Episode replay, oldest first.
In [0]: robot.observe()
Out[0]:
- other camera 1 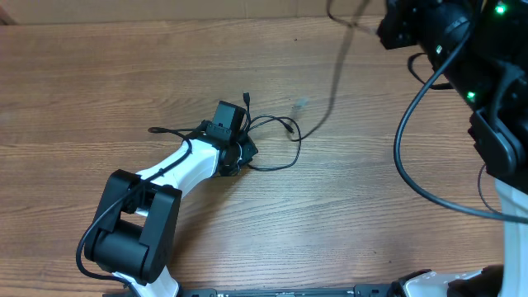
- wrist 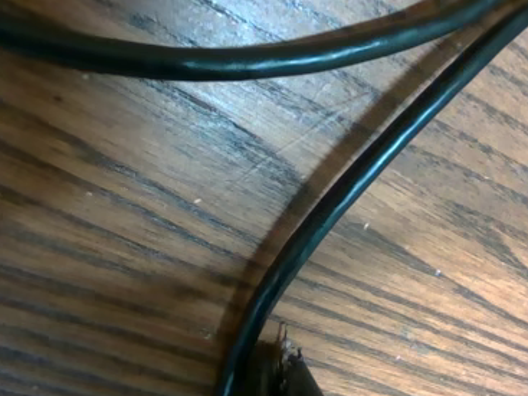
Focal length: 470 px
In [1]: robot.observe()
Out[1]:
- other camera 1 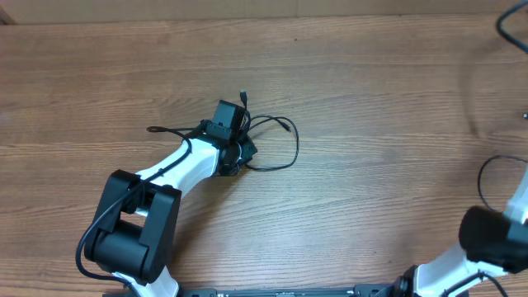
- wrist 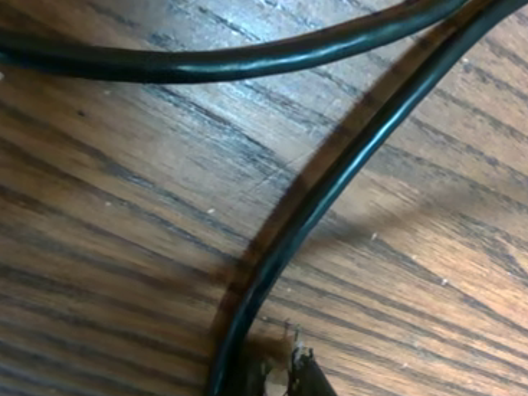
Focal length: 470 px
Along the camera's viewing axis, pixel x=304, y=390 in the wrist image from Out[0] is 7.4 centimeters out.
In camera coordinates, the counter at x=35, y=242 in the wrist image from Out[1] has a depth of 7.5 centimeters.
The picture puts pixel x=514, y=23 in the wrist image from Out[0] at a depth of 8.9 centimeters.
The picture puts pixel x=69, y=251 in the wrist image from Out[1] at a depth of 7.7 centimeters.
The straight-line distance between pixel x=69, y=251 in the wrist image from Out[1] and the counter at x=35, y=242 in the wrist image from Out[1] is 0.5 centimeters.
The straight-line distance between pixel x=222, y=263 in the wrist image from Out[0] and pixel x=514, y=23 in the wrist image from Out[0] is 7.2 centimeters.
